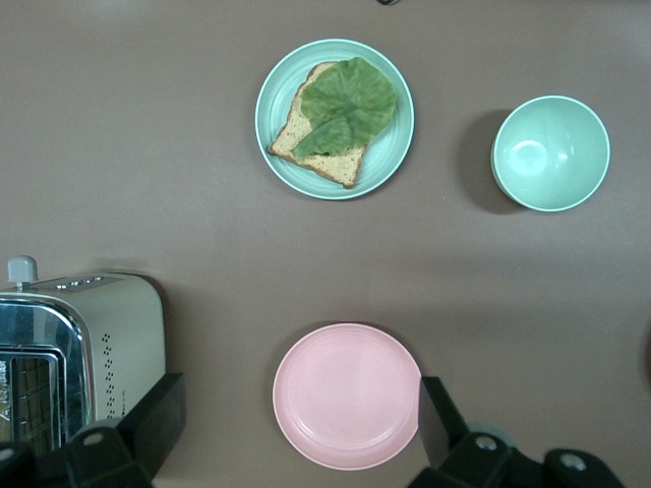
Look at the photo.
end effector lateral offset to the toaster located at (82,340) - left: 9 in
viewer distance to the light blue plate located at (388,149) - 20 in
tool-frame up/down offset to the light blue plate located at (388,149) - up: 6 in
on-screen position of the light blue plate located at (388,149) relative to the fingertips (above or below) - above
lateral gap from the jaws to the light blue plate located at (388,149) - right: 3 in
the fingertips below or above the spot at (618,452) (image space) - above
